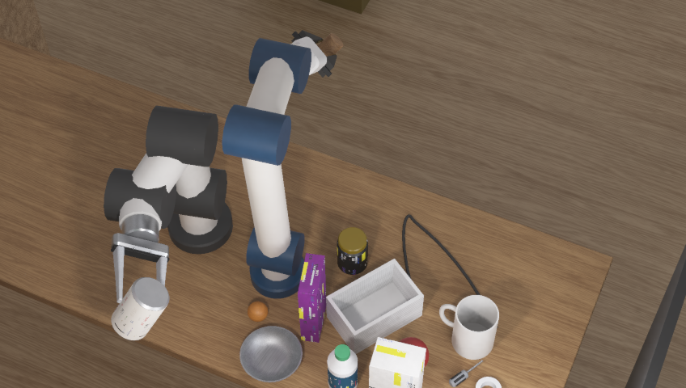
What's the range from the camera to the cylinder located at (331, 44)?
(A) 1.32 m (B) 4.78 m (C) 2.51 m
C
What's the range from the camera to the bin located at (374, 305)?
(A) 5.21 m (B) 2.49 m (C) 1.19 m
B
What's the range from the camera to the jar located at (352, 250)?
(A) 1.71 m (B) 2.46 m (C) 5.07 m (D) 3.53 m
B
